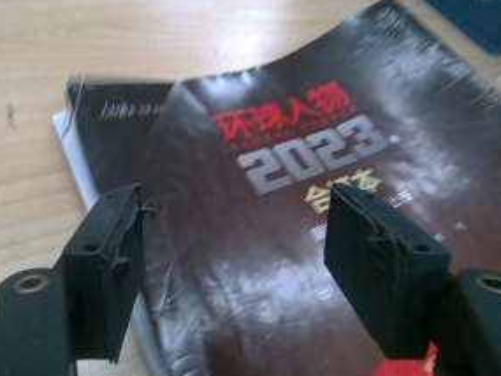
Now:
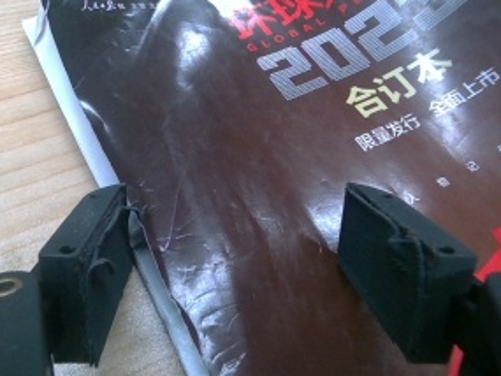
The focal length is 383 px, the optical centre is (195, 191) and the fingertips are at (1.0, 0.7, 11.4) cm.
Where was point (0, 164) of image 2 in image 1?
[29, 231]
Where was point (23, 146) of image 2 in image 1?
[48, 218]
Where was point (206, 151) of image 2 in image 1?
[192, 237]
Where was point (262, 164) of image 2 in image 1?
[237, 248]
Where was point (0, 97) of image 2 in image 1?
[31, 175]
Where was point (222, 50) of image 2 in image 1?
[210, 147]
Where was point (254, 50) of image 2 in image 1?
[236, 149]
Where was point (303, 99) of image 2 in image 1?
[272, 194]
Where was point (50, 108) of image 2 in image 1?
[70, 186]
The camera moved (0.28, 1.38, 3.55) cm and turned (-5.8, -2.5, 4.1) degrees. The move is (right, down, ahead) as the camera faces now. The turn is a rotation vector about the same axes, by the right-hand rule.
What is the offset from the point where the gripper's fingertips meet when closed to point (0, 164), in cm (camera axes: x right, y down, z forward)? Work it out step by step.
Same point in image 1: (29, 231)
Lens distortion: small
With the camera's turn undone = (29, 231) rotated by (5.8, 2.5, -4.1) degrees = (51, 203)
Disparity in x = 51 - 0 = 51 px
Pixels from centre = 51 - 195 = -144 px
Depth = (focal length * move right - pixels from centre * move ahead) / disparity = (383 * 0.28 - (-144) * 3.55) / 51 = (107.24 - (-511.2)) / 51 = 618.44 / 51 = 12.1 cm
Right of the camera = (x - centre x) * depth / focal length = (0 - 195) * 12.1 / 383 = -6.2 cm
Down from the camera = (y - centre y) * depth / focal length = (164 - 191) * 12.1 / 383 = -0.9 cm
From the fingertips = (right, down, depth) - fingertips = (-6.2, -0.9, 12.1) - (1.0, 0.7, 11.4) = (-7.2, -1.6, 0.7) cm
Between the fingers? no
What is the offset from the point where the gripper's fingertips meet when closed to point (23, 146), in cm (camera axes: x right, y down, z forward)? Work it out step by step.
Same point in image 1: (48, 218)
Lens distortion: small
With the camera's turn undone = (48, 218) rotated by (5.8, 2.5, -4.1) degrees = (68, 189)
Disparity in x = 68 - 23 = 45 px
Pixels from centre = 68 - 195 = -127 px
Depth = (focal length * move right - pixels from centre * move ahead) / disparity = (383 * 0.28 - (-127) * 3.55) / 45 = (107.24 - (-450.85)) / 45 = 558.09 / 45 = 12.4 cm
Right of the camera = (x - centre x) * depth / focal length = (23 - 195) * 12.4 / 383 = -5.6 cm
Down from the camera = (y - centre y) * depth / focal length = (146 - 191) * 12.4 / 383 = -1.5 cm
From the fingertips = (right, down, depth) - fingertips = (-5.6, -1.5, 12.4) - (1.0, 0.7, 11.4) = (-6.6, -2.2, 1.0) cm
Between the fingers? no
